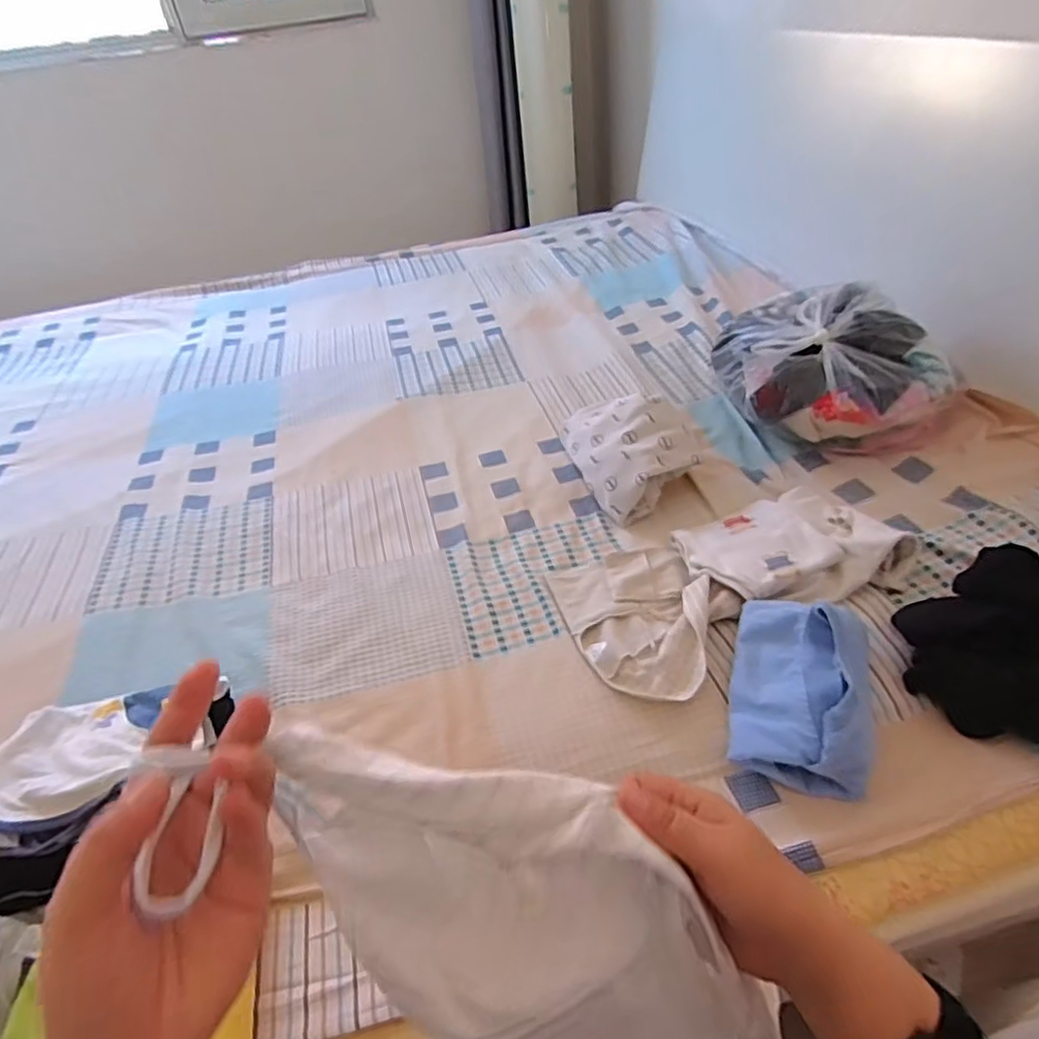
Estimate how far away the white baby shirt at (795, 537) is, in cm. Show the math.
Edges: (675, 544), (917, 544)
True size ≈ 27.0 cm
Size in pixels = 917 - 675 = 242 px
Focal length ≈ 660 px
Distance = focal length * true size / size in pixels = 660 * 27.0 / 242 = 73.6 cm
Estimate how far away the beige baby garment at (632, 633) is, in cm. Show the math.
Edges: (553, 601), (742, 602)
True size ≈ 19.9 cm
Size in pixels = sqrt((742 - 553)^2 + (602 - 601)^2) = 189 px
Distance = focal length * true size / size in pixels = 660 * 19.9 / 189 = 69.5 cm
